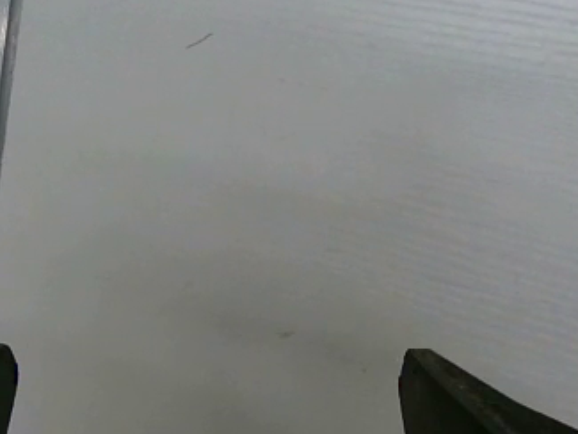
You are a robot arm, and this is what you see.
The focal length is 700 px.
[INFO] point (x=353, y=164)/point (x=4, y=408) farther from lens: Point (x=353, y=164)
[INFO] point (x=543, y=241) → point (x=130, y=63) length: 19.3 centimeters
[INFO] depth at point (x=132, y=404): 33.7 centimeters
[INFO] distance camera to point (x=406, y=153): 29.9 centimeters
